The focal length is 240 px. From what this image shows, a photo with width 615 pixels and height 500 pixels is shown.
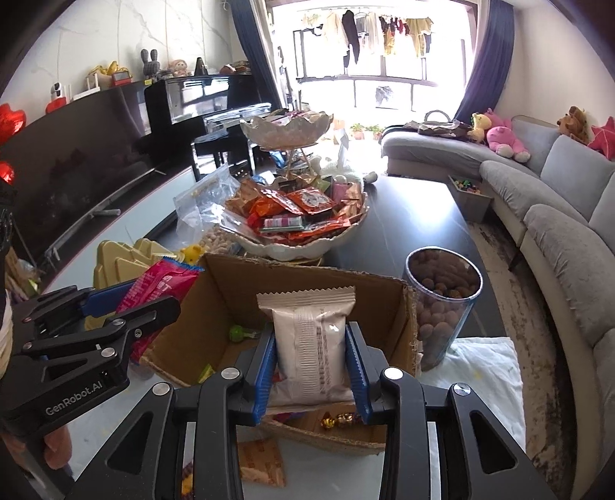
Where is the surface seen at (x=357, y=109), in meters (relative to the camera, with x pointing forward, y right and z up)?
(3.248, 0.764, 2.570)

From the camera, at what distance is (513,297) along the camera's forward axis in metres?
0.795

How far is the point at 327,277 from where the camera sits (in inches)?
8.94

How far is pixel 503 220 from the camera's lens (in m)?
1.008

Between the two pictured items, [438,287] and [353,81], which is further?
[353,81]

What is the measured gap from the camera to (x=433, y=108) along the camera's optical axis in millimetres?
2773

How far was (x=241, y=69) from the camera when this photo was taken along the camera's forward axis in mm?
1762

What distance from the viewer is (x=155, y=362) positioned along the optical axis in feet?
0.604

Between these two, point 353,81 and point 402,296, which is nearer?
point 402,296

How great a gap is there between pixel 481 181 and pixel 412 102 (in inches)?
104.05

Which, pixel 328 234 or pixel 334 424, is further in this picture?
pixel 328 234

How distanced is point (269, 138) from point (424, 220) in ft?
1.447

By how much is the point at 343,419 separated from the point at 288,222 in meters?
0.307

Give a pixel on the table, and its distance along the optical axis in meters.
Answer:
[404,230], 0.546 meters

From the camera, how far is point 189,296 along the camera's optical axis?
0.239m

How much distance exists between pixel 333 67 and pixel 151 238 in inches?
144.95

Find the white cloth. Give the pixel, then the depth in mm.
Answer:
[488,369], 247 mm

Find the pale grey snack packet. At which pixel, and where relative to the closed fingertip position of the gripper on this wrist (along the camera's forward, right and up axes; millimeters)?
(307, 346), offset (-36, -2, 3)

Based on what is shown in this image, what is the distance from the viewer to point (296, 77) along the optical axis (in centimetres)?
302.5

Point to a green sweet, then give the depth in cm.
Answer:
[240, 332], 32.0 cm

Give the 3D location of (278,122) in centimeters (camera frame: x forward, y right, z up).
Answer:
(35.6, -5.7, 24.8)
